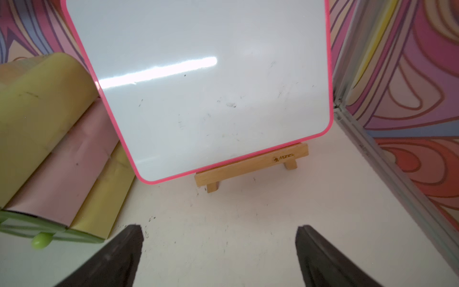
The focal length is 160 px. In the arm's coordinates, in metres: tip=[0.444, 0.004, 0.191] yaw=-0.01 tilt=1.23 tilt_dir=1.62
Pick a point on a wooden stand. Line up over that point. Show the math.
Wooden stand: pixel (251, 165)
Where the gripper would land: (242, 277)
Offset right in the image ~ 0.029 m
Offset up in the image ~ 0.134 m
Image right, in the arm's axes = (cos(yaw), sin(yaw)) = (cos(-0.01), sin(-0.01)) = (1.000, -0.010)
Image up, in the arm's axes = (-sin(yaw), cos(yaw)) = (0.010, 1.000)
Move = offset right * image right + offset up * image up = 0.029 * (1.000, -0.010) + 0.134 * (0.010, 1.000) = (0.030, 0.134) m
New position = tip + move = (0.444, 0.004) + (0.030, 0.134) = (0.474, 0.138) m
Distance to move = sqrt(0.030**2 + 0.134**2) = 0.137 m
Lined up to begin with (within 0.02 m)? 0.137 >= 0.02, so no
